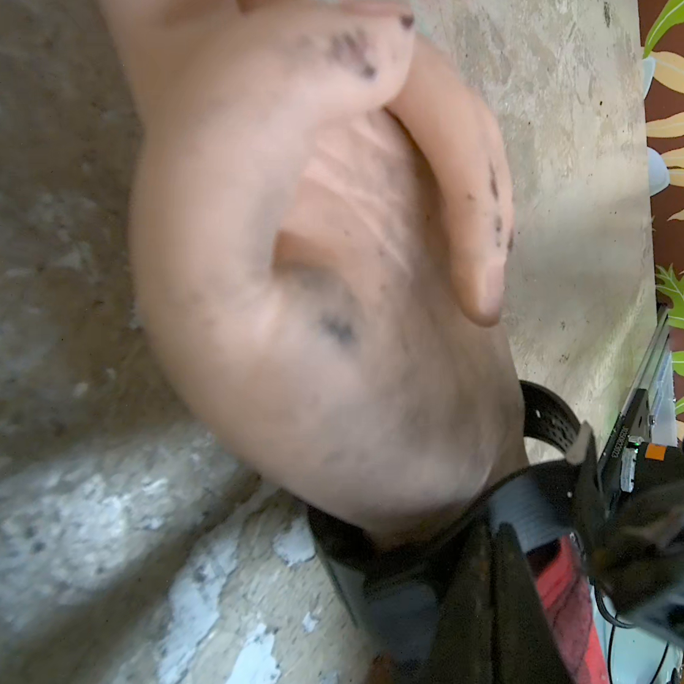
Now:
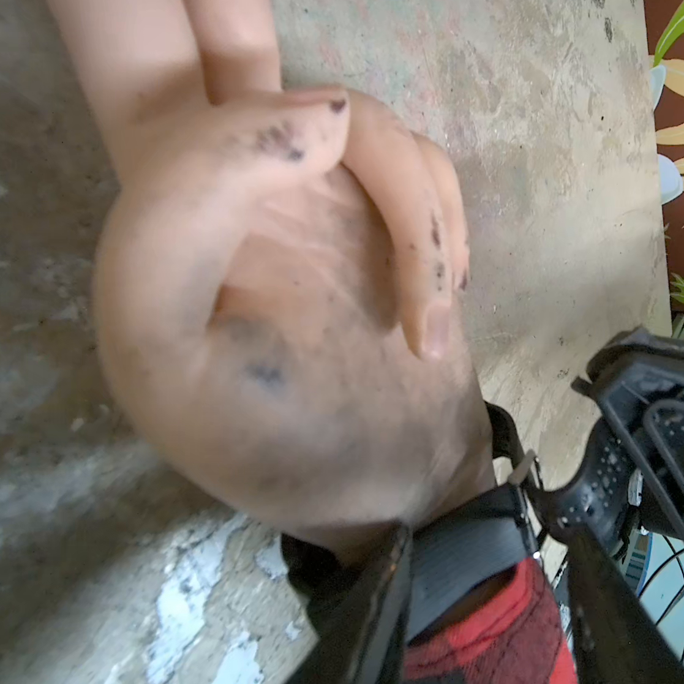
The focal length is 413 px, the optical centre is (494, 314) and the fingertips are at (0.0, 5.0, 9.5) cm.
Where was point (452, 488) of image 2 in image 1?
[494, 464]
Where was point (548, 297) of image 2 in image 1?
[552, 280]
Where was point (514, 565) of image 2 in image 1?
[556, 540]
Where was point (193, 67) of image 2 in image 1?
out of view
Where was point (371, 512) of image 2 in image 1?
[428, 490]
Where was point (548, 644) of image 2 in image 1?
[584, 620]
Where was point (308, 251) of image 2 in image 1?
[355, 199]
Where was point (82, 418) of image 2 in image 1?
[86, 383]
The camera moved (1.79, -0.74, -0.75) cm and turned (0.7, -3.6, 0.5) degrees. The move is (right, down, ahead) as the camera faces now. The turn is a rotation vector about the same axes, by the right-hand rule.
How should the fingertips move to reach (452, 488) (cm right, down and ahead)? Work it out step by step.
Same point in image 1: (494, 464)
Lens distortion: small
Corrected for the turn = (494, 464) rotated by (-0.7, 3.6, -0.5) degrees = (521, 470)
Disparity in x = 521 - 452 = 69 px
Pixels from centre = 521 - 494 = 27 px
Depth = (focal length * move right - pixels from centre * move ahead) / disparity = (413 * 1.79 - 27 * (-0.75)) / 69 = (739.27 - (-20.25)) / 69 = 759.52 / 69 = 11.0 cm
Right of the camera ≈ -1.1 cm
Down from the camera ≈ 4.3 cm
From the fingertips = (right, down, depth) - fingertips = (-1.1, 4.3, 11.0) - (0.0, 5.0, 9.5) = (-1.1, -0.7, 1.5) cm
Would the fingertips close on that exact spot? no
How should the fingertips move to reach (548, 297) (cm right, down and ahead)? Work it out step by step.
Same point in image 1: (552, 280)
Lens distortion: small
Corrected for the turn = (552, 280) rotated by (-0.7, 3.6, -0.5) degrees = (578, 284)
Disparity in x = 578 - 548 = 30 px
Pixels from centre = 578 - 494 = 84 px
Depth = (focal length * move right - pixels from centre * move ahead) / disparity = (413 * 1.79 - 84 * (-0.75)) / 30 = (739.27 - (-63)) / 30 = 802.27 / 30 = 26.7 cm
Right of the camera = (x - centre x) * depth / focal length = (548 - 494) * 26.7 / 413 = 3.5 cm
Down from the camera = (y - centre y) * depth / focal length = (297 - 314) * 26.7 / 413 = -1.1 cm
From the fingertips = (right, down, depth) - fingertips = (3.5, -1.1, 26.7) - (0.0, 5.0, 9.5) = (3.5, -6.1, 17.2) cm
Would the fingertips close on that exact spot? no
